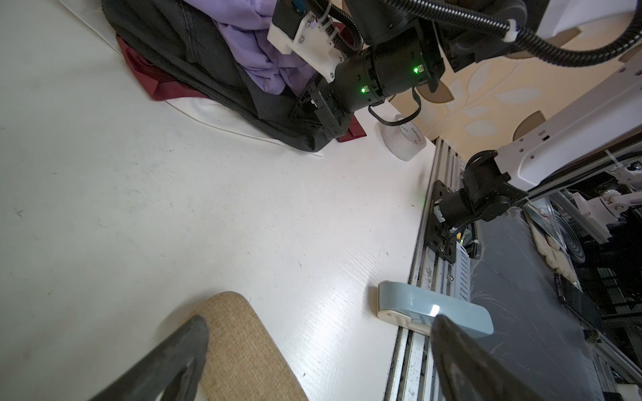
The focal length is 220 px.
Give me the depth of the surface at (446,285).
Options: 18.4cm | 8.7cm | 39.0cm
39.0cm
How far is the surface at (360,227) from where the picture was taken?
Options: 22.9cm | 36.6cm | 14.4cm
36.6cm
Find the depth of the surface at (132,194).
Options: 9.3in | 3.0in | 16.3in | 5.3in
9.3in
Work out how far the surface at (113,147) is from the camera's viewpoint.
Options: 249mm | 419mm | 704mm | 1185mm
249mm
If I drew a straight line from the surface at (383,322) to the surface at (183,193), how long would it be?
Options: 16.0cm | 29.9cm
29.9cm
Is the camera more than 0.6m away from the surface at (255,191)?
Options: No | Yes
No
